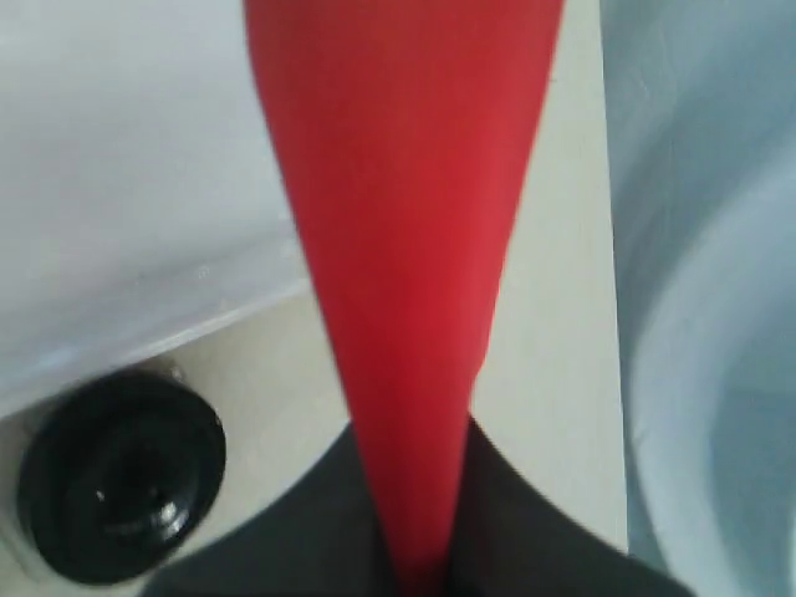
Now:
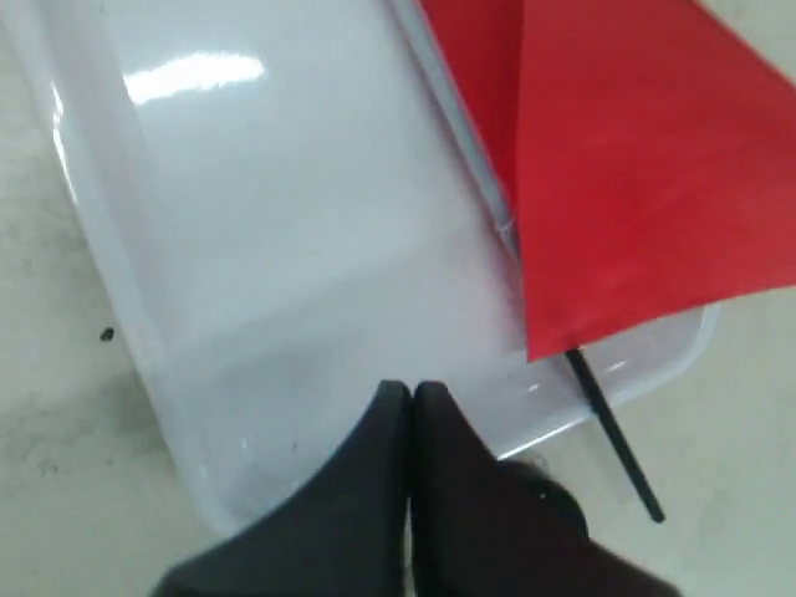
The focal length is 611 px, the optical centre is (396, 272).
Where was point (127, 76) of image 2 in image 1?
out of view
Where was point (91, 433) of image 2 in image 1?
out of view
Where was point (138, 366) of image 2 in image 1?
out of view
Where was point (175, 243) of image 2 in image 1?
out of view
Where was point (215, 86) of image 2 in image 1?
out of view
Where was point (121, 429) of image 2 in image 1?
out of view
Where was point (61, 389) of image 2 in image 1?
out of view
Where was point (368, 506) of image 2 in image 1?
on the gripper
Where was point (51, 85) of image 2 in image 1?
out of view
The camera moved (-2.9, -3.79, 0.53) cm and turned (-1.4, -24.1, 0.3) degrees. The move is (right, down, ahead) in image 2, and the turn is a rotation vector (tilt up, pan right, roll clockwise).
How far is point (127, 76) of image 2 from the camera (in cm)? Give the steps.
Match in image 1: out of view, so can't triangulate
Estimated depth ≈ 17.3 cm
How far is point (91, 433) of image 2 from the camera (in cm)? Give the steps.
Match in image 1: out of view, so can't triangulate
Estimated depth ≈ 18.2 cm
